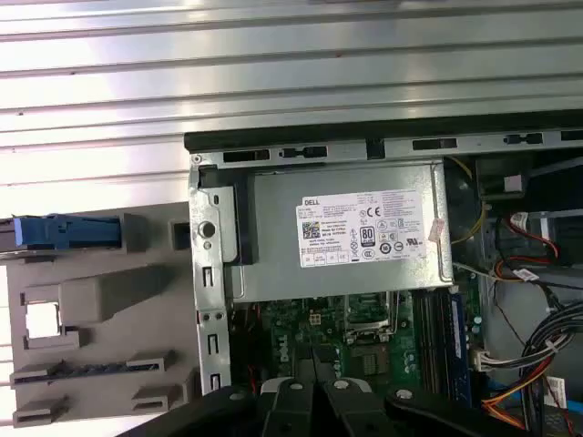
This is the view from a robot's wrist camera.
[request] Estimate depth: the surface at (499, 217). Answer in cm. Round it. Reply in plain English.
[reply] The depth is 32 centimeters.
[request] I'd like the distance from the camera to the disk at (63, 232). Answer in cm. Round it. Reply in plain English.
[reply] The depth is 24 centimeters.
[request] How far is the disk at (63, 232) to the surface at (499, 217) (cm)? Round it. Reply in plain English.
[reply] I get 35 centimeters.
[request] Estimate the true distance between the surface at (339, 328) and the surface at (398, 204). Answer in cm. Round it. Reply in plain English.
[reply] My estimate is 18 centimeters.
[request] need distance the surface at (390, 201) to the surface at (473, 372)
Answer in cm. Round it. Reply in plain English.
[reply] About 23 centimeters.
